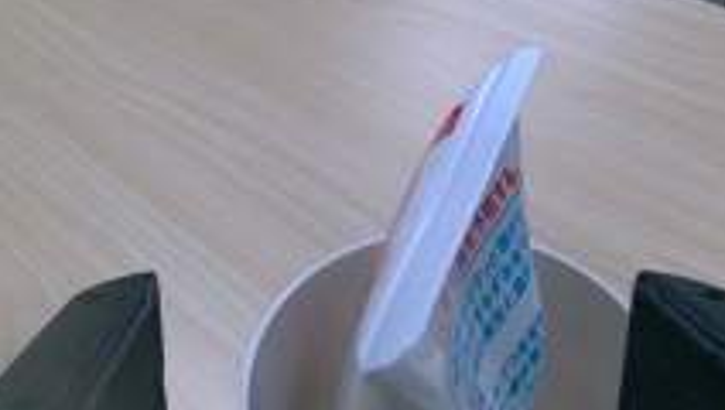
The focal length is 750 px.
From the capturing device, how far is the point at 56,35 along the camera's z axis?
1.297 ft

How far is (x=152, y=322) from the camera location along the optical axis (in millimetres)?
91

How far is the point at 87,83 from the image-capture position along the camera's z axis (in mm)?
365

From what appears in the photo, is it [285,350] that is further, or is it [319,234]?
[319,234]

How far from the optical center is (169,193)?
0.307 metres

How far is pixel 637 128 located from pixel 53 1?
31.6 cm

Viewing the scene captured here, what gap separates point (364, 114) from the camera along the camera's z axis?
0.341 meters

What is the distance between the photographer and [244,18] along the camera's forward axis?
400mm

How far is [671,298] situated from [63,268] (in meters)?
0.243

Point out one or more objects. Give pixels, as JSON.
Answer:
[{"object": "printed tube", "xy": [459, 316]}]

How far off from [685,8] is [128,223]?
0.973 feet

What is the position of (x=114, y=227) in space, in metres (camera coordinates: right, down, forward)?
(-0.099, 0.009, 0.294)

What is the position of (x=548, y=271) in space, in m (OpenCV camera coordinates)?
(0.038, 0.014, 0.152)

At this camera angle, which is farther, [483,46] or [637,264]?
[483,46]

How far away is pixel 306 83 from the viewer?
35.9 cm

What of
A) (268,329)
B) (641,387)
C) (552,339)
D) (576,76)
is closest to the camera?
(641,387)

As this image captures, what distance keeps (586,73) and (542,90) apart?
1.01 inches

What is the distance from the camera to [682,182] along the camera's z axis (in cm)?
30.5
